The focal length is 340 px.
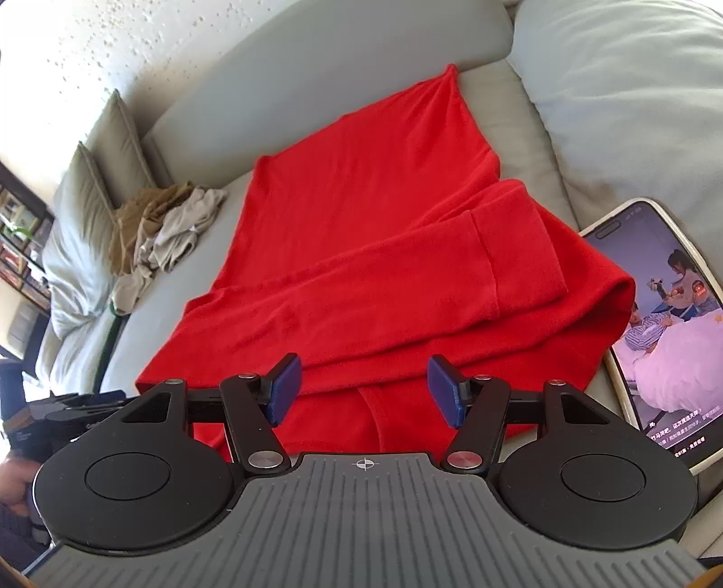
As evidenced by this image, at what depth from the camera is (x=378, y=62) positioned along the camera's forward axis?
1.545 feet

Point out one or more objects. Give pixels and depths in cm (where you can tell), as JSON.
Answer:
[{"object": "lit smartphone", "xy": [669, 326]}, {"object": "cuffed sleeve", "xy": [510, 253], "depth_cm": 19.1}]

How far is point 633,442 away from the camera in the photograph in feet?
0.173

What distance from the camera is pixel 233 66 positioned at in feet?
1.780

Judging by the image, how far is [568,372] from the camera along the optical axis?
14.3 cm

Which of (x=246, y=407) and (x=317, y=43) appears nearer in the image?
(x=246, y=407)

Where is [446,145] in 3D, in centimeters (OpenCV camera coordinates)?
(8.1, -15.0, 33.2)

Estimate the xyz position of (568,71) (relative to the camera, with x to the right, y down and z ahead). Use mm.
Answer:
(200, -218, 246)

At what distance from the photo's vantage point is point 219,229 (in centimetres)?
53.4

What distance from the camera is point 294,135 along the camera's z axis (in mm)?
599

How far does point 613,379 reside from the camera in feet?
0.453

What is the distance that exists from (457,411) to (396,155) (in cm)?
33.7

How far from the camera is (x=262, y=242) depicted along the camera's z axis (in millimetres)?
419

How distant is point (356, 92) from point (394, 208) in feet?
1.087

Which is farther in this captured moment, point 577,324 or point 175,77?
point 175,77

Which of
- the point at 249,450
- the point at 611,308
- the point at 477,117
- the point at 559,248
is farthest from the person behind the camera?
the point at 477,117

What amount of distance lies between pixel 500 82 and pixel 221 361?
47.2 centimetres

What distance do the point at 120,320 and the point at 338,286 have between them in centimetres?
65.2
